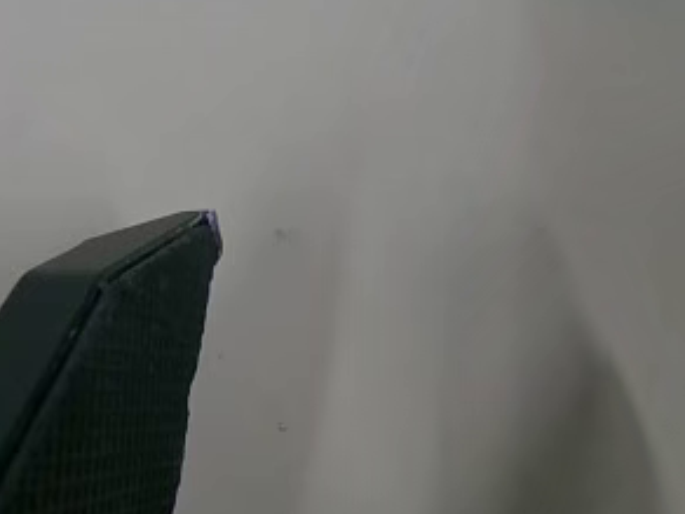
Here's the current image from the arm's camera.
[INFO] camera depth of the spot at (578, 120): 6 inches.
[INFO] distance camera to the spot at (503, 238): 6 inches.
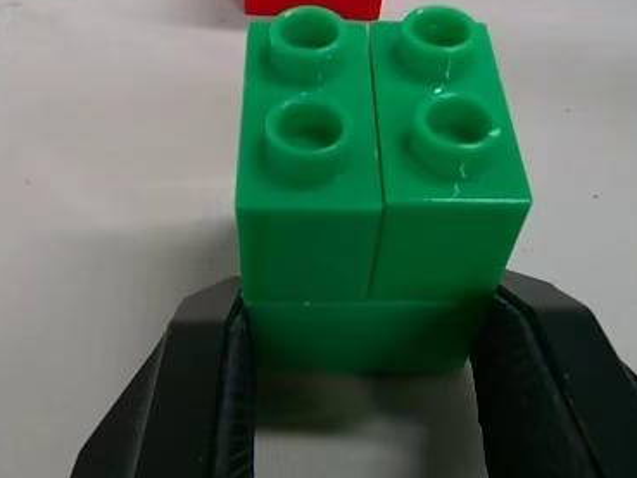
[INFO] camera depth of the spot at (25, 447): 3 inches.
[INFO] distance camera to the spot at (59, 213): 4 inches.
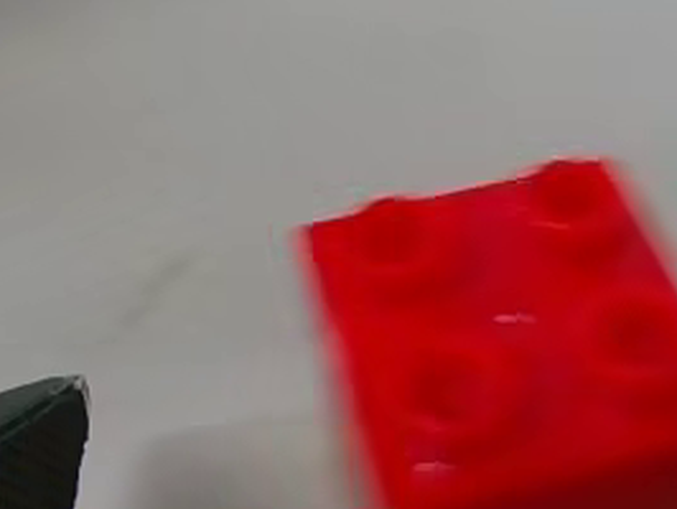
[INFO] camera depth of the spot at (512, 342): 3 inches.
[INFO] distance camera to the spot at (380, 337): 3 inches.
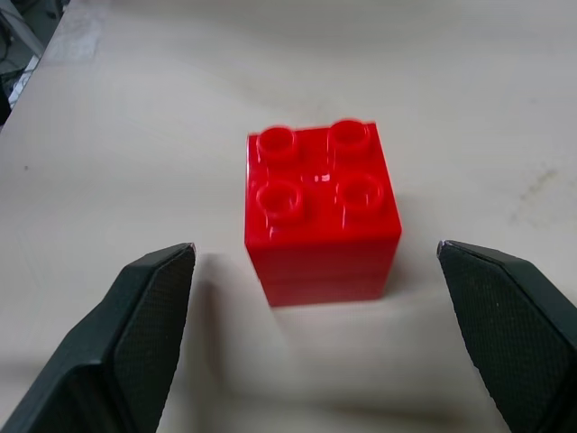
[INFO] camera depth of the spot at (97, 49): 7 inches.
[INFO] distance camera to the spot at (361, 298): 4 inches.
